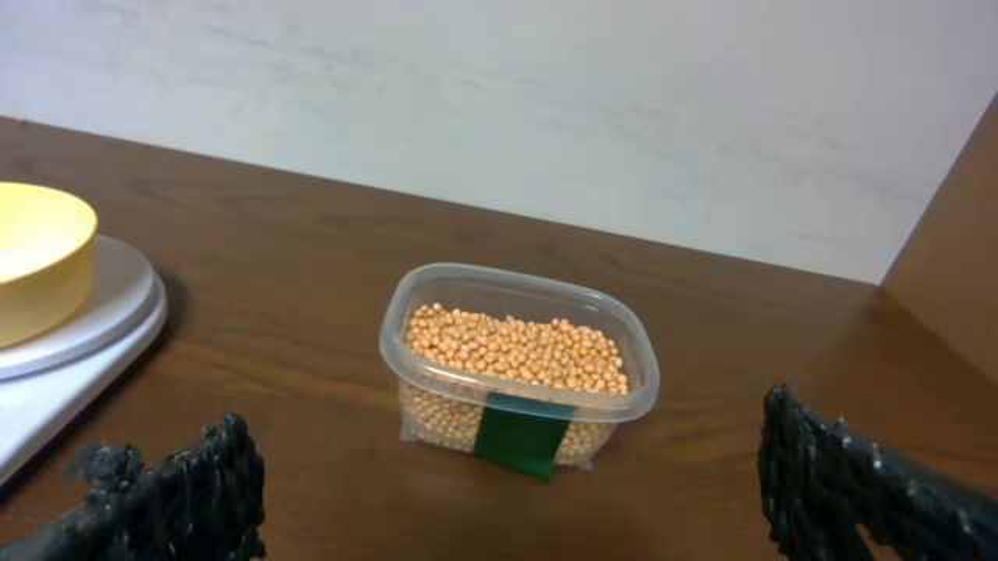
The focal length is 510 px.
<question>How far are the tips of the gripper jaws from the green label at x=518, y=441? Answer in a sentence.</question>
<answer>The green label at x=518, y=441 sits 7.7 in from the gripper's fingertips.</answer>
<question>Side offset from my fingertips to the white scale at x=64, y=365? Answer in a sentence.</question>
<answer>Centering the tool tip on the white scale at x=64, y=365 calls for a sideways translation of 9.1 in to the left.</answer>
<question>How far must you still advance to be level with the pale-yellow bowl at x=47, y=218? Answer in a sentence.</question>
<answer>Ignoring sideways offset, the pale-yellow bowl at x=47, y=218 is ahead of the fingertips along the approach axis by 8.5 in.</answer>
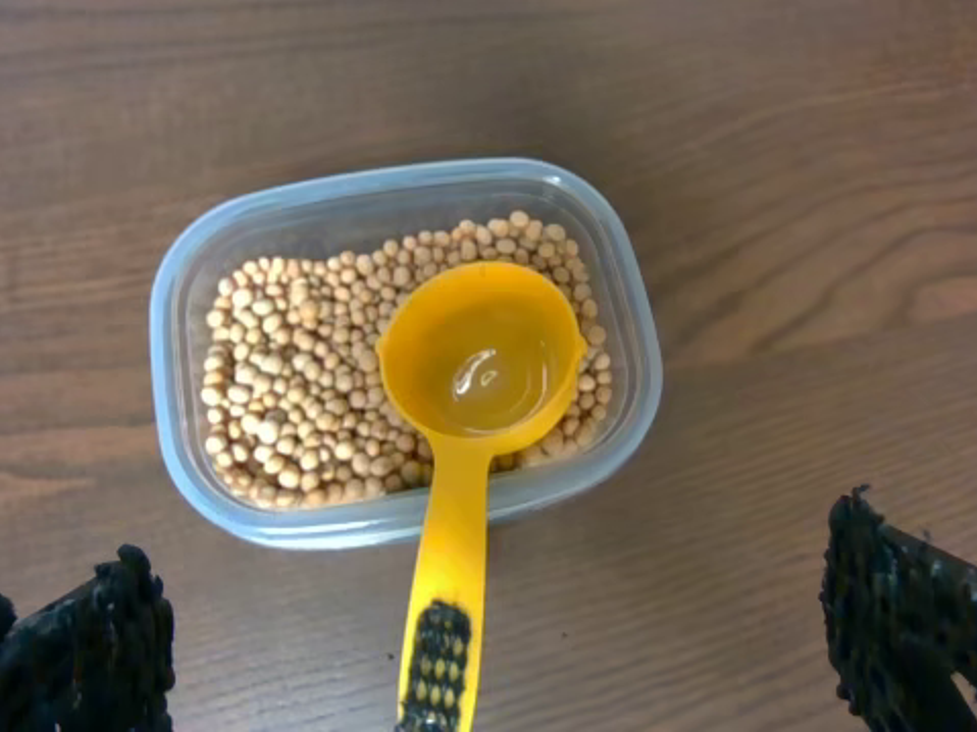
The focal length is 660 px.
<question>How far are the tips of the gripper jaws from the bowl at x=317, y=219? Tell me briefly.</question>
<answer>The bowl at x=317, y=219 sits 6.7 in from the gripper's fingertips.</answer>
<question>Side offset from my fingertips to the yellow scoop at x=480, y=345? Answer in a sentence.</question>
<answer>Centering the tool tip on the yellow scoop at x=480, y=345 calls for a sideways translation of 0.1 in to the right.</answer>
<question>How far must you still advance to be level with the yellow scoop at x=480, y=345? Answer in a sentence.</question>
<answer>Ignoring sideways offset, the yellow scoop at x=480, y=345 is ahead of the fingertips along the approach axis by 5.7 in.</answer>
